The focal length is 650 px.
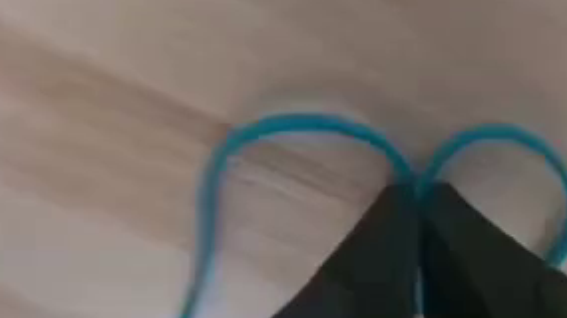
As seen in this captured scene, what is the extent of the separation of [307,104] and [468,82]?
0.023 meters

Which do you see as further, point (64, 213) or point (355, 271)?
point (64, 213)

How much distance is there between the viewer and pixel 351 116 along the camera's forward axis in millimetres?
93

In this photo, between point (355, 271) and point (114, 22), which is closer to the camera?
point (355, 271)

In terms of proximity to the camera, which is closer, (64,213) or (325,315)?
(325,315)

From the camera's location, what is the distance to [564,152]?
9.2 centimetres

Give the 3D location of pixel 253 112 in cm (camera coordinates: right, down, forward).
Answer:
(-0.4, -0.7, 9.4)

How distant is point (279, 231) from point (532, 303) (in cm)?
4.7

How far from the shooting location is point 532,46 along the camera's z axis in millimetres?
86

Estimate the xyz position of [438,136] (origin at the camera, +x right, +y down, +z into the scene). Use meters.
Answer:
(0.023, -0.003, 0.093)

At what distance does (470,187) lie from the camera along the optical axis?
0.315 feet

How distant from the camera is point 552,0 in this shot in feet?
0.273

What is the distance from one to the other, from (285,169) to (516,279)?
4.1cm

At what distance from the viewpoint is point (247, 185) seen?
9.9cm

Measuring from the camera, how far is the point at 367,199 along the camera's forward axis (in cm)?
9.8

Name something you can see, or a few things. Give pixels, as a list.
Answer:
- green-blue rubber band (309,120)

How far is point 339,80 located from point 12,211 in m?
0.054

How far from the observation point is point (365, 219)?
0.273 ft
